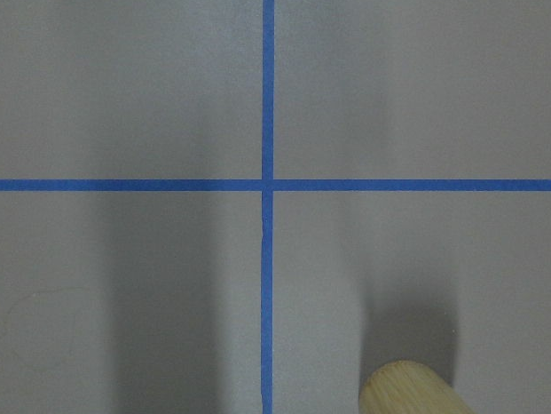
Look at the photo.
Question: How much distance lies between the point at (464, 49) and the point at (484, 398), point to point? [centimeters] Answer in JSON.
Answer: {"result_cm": 30.6}

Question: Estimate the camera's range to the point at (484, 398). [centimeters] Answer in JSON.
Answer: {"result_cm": 36.0}

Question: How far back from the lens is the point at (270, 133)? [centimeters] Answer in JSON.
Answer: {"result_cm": 35.7}

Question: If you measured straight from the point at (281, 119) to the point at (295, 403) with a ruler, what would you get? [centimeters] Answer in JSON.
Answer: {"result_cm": 24.8}

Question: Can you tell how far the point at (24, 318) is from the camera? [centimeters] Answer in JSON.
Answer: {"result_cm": 35.6}

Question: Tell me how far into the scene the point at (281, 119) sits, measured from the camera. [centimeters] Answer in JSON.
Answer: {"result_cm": 35.7}

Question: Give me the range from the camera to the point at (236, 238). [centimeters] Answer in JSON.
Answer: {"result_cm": 35.7}

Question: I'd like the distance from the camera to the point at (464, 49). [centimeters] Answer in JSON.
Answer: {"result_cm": 35.8}

